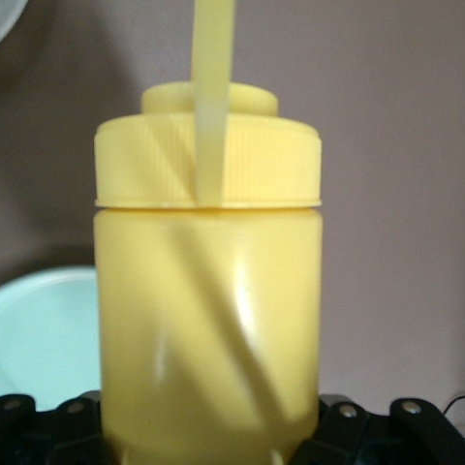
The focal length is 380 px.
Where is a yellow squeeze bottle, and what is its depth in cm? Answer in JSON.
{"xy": [207, 225], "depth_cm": 7.2}
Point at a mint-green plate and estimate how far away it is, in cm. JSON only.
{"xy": [26, 339], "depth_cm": 30.7}
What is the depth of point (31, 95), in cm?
24.4
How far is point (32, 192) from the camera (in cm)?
26.8
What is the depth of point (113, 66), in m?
0.253
